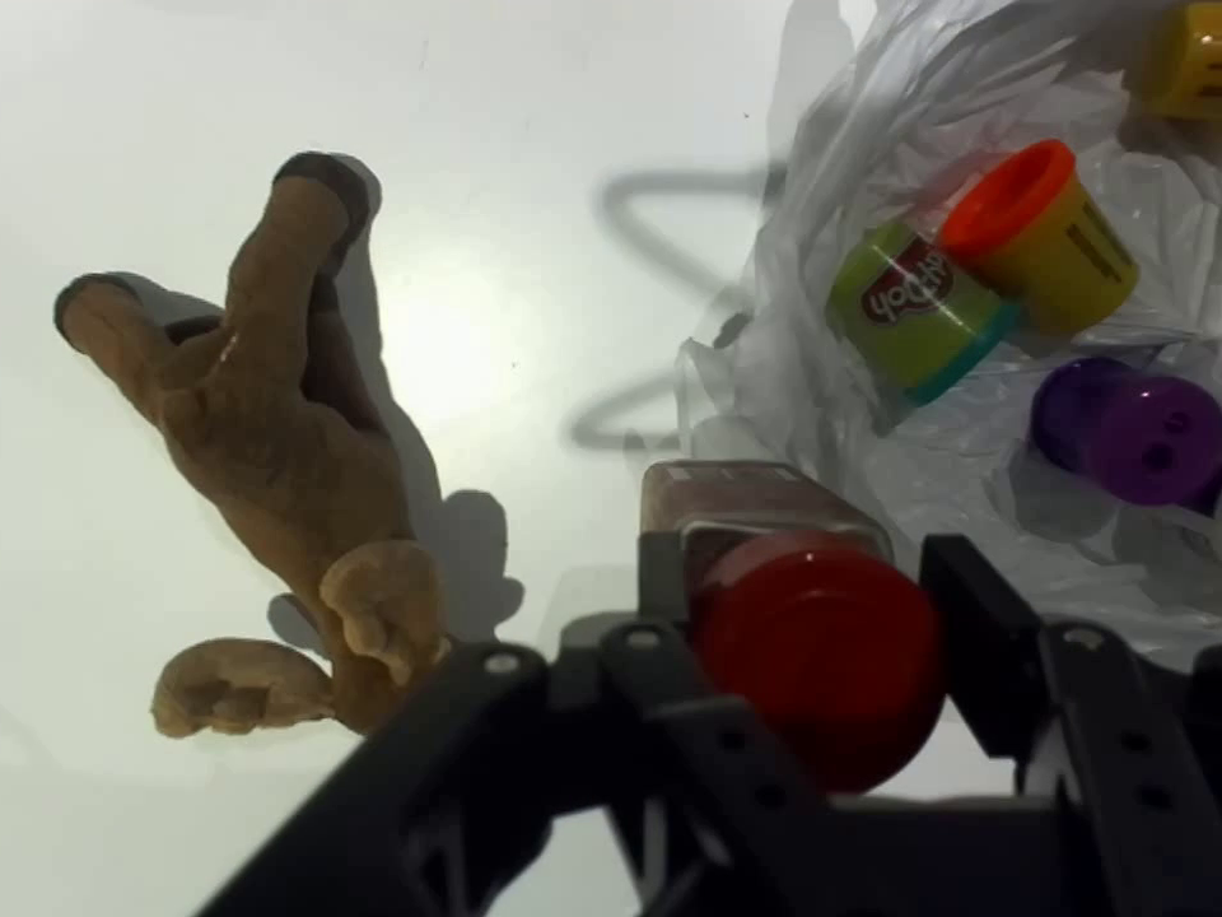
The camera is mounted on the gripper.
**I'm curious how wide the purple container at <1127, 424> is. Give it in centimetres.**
4.2 cm

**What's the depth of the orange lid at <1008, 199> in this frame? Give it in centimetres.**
32.4 cm

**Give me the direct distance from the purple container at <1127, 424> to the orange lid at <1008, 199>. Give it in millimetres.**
87 mm

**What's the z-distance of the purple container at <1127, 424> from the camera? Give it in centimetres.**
31.5 cm

